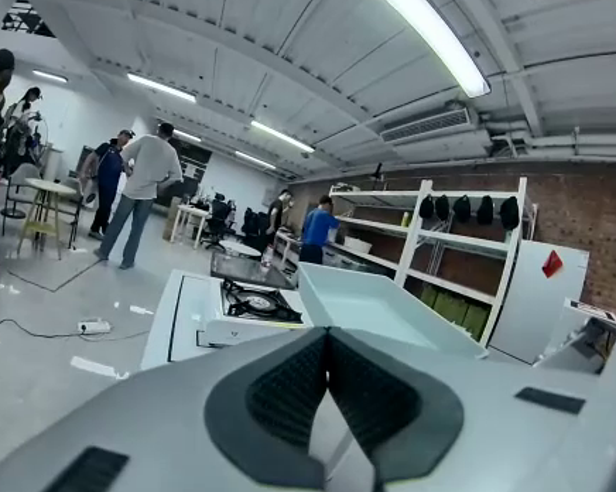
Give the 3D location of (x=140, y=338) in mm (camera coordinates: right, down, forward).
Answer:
(-1268, 722, 1355)

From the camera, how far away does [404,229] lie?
227.4cm

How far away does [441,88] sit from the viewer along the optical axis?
1.654 m

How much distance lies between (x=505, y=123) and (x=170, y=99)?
19.208 ft

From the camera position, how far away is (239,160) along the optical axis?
17.039ft

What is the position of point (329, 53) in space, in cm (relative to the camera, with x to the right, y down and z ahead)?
(20.3, -201.7, 171.9)

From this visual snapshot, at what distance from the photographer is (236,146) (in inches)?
199.21

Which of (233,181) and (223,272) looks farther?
(233,181)

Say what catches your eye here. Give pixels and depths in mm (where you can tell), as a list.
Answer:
- stove (245, 306): 558 mm
- pan (380, 311)

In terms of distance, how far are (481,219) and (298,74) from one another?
2.515 m

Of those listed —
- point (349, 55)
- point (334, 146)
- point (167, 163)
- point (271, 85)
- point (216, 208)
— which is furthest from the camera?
point (216, 208)

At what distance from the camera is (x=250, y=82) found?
2.633m

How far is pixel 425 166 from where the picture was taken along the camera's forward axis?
107.08 inches

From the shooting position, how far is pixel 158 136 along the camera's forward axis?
2.061 m

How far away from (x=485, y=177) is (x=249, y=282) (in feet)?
9.208

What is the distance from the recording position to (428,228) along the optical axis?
7.843ft

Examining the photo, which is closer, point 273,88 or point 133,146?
point 133,146

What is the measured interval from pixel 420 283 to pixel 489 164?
1.728 metres
